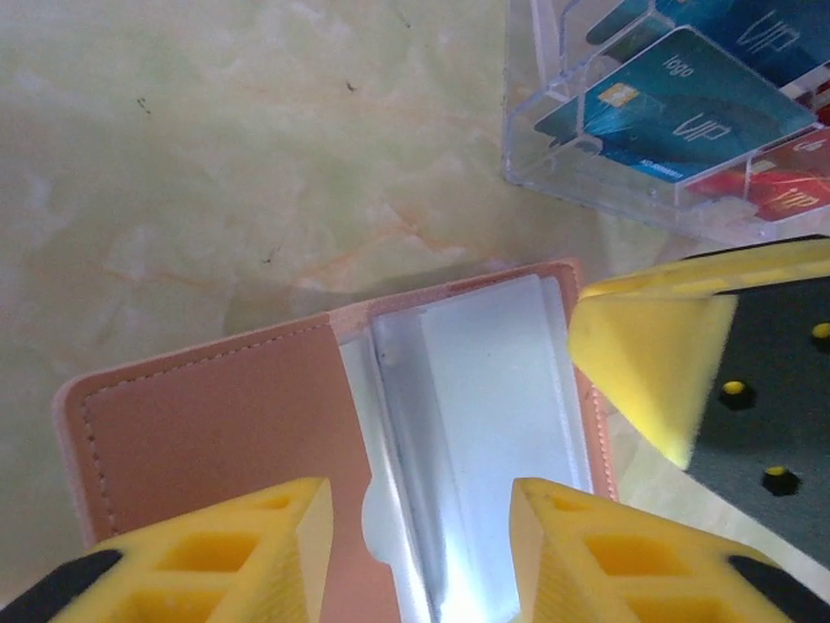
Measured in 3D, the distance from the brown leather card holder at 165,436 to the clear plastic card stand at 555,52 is 17.6 cm.
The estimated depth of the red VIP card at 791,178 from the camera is 21.8 cm.
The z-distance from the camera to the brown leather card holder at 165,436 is 9.7 cm.
